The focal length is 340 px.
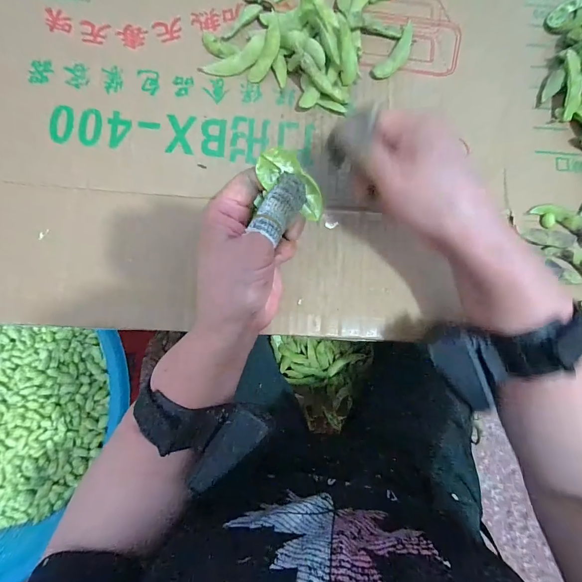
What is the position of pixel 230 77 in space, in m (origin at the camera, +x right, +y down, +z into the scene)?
(-0.055, -0.196, 0.312)

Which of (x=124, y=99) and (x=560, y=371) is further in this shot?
(x=124, y=99)

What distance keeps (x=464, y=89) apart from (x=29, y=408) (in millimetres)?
597

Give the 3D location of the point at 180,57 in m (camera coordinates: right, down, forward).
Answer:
(-0.101, -0.213, 0.309)

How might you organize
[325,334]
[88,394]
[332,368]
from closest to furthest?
[325,334] < [88,394] < [332,368]

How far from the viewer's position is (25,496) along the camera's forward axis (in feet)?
1.417

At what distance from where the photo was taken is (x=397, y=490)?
452 mm

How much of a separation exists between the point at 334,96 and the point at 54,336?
0.462 meters

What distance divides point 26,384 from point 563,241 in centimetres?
60.7

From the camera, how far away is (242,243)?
0.226 meters

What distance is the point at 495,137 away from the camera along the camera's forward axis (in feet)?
1.072

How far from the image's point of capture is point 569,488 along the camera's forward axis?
0.235 meters

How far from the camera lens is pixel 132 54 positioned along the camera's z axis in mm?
305

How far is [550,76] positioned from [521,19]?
0.234ft

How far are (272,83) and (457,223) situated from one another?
220mm

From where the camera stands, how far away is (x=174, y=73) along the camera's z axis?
307 millimetres

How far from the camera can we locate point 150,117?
303 mm

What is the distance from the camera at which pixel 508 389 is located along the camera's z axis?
0.812 ft

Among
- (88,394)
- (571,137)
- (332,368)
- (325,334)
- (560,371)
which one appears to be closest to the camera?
(560,371)

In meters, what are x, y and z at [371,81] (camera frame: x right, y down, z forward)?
(0.076, -0.198, 0.322)

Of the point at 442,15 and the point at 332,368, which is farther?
the point at 332,368

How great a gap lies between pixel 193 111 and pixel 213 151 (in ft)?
0.135
